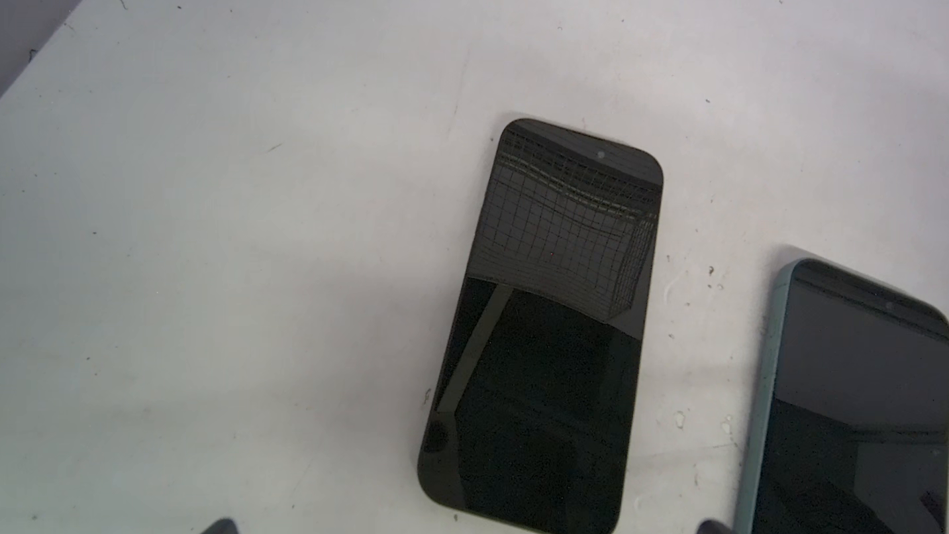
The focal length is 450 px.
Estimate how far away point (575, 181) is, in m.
0.19
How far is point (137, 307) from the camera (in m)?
0.16
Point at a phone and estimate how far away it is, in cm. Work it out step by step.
Pixel: (524, 444)
Endpoints: (509, 522), (605, 140)
Span in the image = sqrt((605 - 509)^2 + (522 - 140)^2) = 394 px
True span ≈ 14.8 cm
Distance from the camera = focal length * true span / span in the image = 450 * 14.8 / 394 = 16.9 cm
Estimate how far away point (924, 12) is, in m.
0.25
